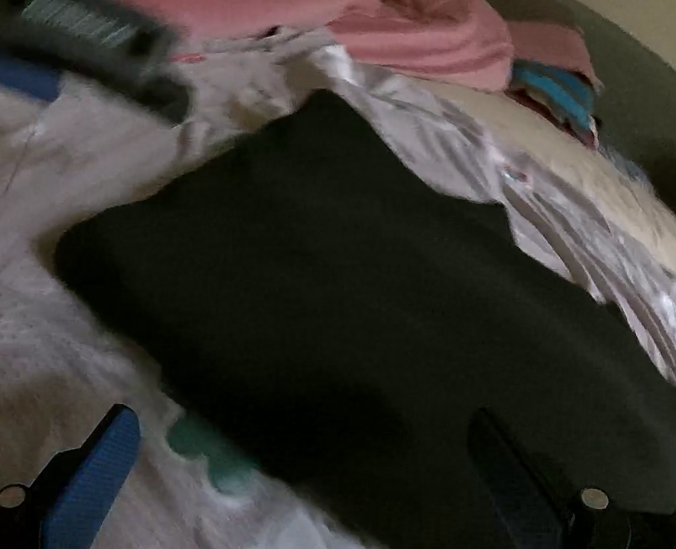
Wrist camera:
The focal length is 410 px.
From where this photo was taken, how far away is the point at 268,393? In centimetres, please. 13.2 cm or so.
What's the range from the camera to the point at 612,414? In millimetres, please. About 177 mm from the camera.
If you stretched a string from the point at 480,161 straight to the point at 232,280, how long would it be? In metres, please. Looks like 0.362 m.
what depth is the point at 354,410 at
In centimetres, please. 13.4 cm or so.
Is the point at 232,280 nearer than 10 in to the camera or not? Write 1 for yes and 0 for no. 1
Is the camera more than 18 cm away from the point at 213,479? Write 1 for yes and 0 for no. 0
